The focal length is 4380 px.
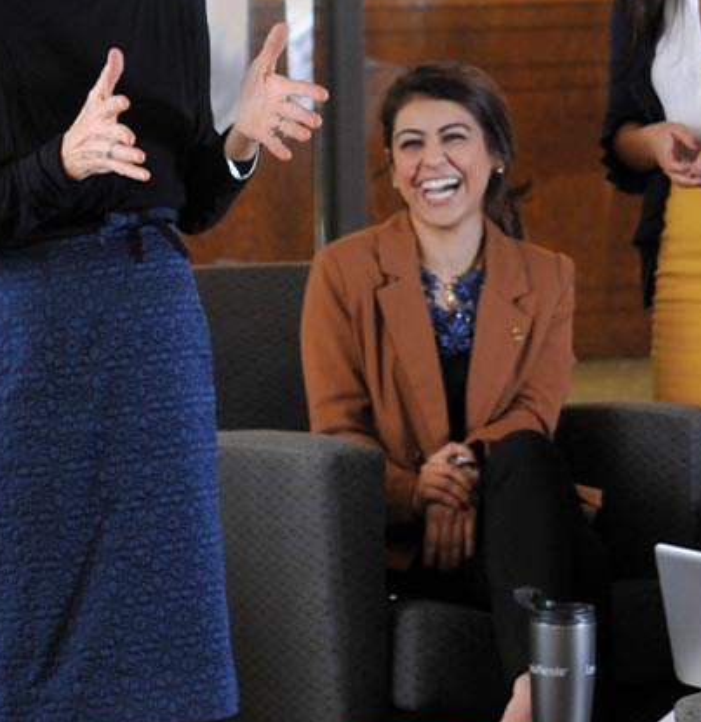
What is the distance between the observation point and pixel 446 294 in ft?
22.4

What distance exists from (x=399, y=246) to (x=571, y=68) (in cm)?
274

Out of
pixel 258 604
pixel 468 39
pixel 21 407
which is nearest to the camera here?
pixel 21 407

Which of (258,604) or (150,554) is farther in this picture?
(258,604)

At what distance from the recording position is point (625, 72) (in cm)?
738

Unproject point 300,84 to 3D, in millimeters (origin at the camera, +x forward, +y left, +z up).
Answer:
(5006, 58, 316)

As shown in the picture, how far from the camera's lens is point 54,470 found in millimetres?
4938

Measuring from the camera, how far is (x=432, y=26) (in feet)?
30.6

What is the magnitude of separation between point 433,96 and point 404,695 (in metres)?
1.07

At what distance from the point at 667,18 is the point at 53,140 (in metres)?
2.71

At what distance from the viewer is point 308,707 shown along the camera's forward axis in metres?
6.34

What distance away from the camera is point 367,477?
20.8 feet

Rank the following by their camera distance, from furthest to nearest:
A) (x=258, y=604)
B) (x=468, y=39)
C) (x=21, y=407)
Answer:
(x=468, y=39) > (x=258, y=604) > (x=21, y=407)

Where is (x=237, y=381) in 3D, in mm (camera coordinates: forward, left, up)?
(7515, 194, -36)

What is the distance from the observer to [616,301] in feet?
31.4

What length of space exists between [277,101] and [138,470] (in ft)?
1.47

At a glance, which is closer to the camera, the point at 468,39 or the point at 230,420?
the point at 230,420

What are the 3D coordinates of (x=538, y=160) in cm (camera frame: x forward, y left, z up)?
(952, -41, 44)

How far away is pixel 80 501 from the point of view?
4.96 meters

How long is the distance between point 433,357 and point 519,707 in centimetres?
112

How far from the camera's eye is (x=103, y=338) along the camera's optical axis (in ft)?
16.2

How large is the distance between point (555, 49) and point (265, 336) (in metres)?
2.14

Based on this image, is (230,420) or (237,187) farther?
(230,420)
